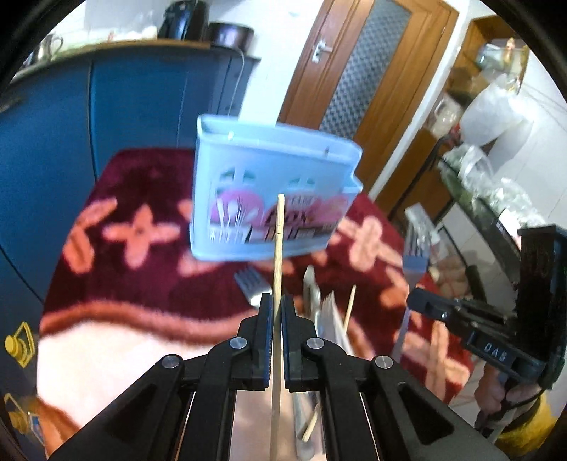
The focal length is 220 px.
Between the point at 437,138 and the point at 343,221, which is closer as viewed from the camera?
the point at 343,221

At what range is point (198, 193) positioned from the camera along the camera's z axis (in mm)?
184

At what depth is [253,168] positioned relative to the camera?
175mm

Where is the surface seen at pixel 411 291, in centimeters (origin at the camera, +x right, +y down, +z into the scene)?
(11.5, 4.2, 16.1)

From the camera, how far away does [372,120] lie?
1.246m

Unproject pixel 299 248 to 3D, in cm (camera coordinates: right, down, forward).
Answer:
(2.6, 0.7, 28.4)

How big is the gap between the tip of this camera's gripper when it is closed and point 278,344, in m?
0.029

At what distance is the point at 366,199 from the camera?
0.474 metres

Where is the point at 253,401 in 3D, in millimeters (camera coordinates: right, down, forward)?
(-21, 130, 145)

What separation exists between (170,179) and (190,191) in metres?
0.047

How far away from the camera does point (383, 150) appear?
1370 mm

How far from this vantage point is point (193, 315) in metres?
0.183

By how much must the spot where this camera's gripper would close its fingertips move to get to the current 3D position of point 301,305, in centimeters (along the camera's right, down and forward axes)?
(2.4, 3.3, 9.6)

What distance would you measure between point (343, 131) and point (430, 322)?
1.450 meters

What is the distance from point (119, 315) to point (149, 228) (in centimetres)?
12.3

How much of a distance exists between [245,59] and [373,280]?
4.615ft

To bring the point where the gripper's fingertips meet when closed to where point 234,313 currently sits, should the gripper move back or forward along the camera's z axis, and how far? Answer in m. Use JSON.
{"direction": "forward", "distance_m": 0.068}

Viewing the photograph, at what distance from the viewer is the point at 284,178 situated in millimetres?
190

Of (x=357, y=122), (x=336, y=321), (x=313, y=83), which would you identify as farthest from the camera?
(x=357, y=122)

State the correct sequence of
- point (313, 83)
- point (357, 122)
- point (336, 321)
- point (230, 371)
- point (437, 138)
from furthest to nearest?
point (357, 122)
point (313, 83)
point (437, 138)
point (336, 321)
point (230, 371)

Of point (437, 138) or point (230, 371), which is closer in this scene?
point (230, 371)

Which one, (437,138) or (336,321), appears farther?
(437,138)

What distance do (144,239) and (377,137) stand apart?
1580 millimetres

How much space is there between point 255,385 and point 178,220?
24.9 cm

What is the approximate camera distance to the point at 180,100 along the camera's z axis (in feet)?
2.322

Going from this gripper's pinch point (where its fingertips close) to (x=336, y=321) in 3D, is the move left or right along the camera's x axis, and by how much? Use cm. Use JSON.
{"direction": "right", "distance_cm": 5.6}

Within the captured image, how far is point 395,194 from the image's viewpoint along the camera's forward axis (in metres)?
1.226
